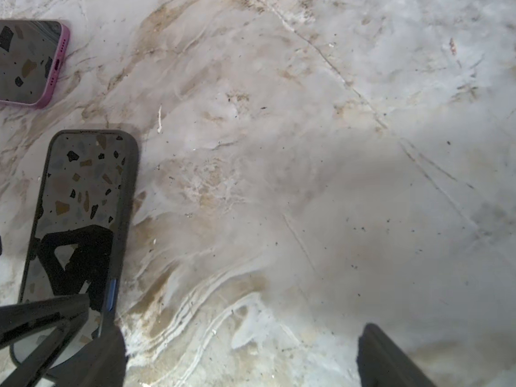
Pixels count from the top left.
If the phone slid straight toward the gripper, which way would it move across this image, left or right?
right
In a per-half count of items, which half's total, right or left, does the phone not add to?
right
